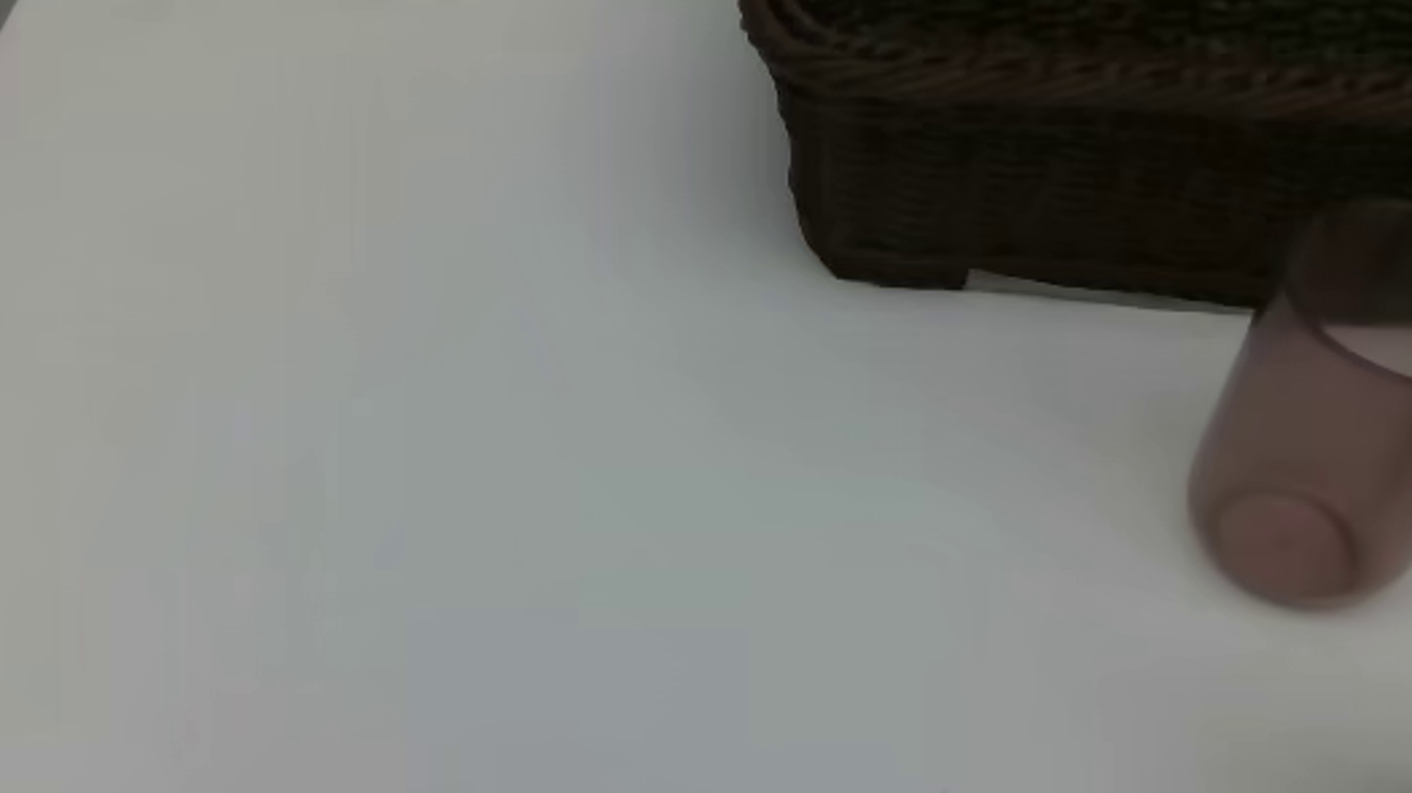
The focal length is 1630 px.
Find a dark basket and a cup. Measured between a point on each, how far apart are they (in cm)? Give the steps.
Dark basket: pixel (1106, 84), depth ≈ 44.7 cm
Cup: pixel (1316, 466), depth ≈ 41.7 cm
Gap across the image ≈ 11.4 cm
Depth gap = 44.7 - 41.7 = 3.0 cm
Straight-line distance = √(gap across the image² + depth gap²) = √(11.4² + 3.0²) = 11.8 cm
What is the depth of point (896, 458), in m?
0.492
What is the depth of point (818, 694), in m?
0.439
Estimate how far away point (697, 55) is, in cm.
61.5
